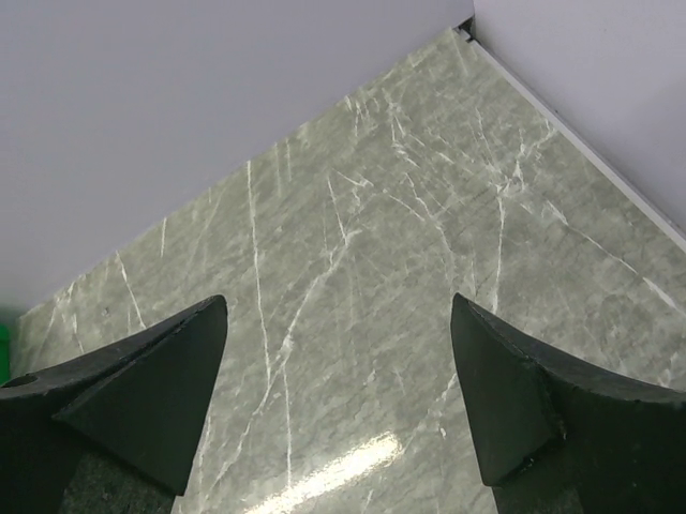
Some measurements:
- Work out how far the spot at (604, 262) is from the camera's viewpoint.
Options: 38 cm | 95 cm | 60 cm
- 38 cm
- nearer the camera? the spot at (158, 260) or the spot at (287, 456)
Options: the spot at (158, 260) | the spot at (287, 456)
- the spot at (287, 456)
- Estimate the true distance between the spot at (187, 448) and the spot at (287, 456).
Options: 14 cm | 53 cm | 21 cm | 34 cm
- 34 cm
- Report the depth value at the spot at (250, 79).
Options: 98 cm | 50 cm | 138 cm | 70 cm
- 50 cm
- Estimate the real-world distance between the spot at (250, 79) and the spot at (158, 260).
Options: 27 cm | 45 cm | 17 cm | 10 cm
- 27 cm
